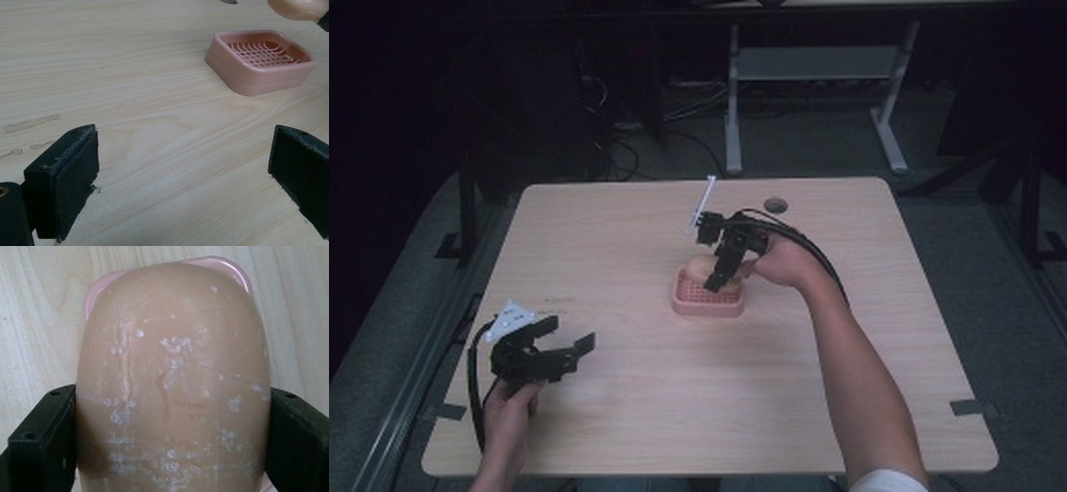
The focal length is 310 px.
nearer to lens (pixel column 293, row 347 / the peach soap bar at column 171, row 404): the peach soap bar at column 171, row 404
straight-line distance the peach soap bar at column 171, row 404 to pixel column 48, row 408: 3.2 centimetres
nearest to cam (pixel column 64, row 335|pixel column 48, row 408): pixel column 48, row 408
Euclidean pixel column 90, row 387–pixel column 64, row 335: 11.7 centimetres
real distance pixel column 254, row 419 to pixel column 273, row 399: 1.3 centimetres
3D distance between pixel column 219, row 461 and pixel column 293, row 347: 14.0 centimetres
